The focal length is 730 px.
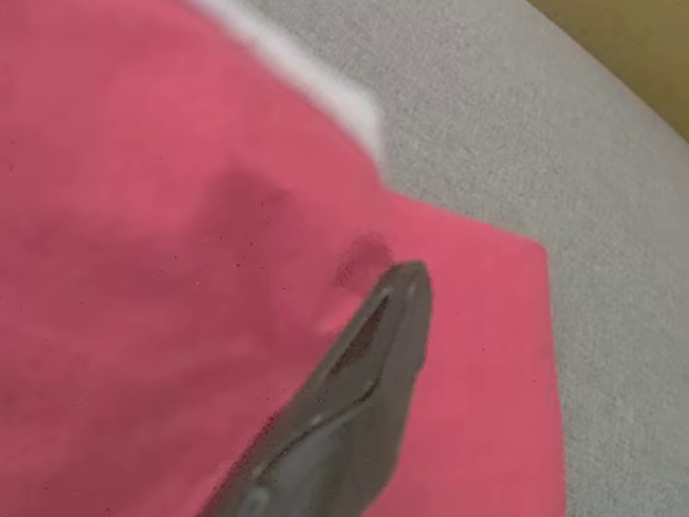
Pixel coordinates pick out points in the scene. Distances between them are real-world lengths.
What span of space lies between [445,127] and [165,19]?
10.5 centimetres

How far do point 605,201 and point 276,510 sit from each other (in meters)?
0.28

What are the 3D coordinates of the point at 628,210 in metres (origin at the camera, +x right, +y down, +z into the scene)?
(0.134, -0.023, 0.330)

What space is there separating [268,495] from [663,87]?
1.484 ft

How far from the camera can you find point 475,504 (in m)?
0.21

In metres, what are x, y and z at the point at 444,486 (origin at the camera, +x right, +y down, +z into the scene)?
(0.028, 0.065, 0.211)

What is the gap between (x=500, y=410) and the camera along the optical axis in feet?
0.76

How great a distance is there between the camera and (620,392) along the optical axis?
0.894ft

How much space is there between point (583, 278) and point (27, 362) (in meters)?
0.20

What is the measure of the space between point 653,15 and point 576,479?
0.30m

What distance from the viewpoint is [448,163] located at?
0.912 feet

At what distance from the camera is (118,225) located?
0.20m

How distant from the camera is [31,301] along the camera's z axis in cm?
18.6

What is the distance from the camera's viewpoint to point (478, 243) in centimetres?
25.6

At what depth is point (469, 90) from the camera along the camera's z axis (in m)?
0.30

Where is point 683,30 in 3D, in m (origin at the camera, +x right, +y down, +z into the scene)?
(0.206, -0.143, 0.411)

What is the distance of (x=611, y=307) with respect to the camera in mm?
293

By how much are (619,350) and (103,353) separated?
0.19 metres
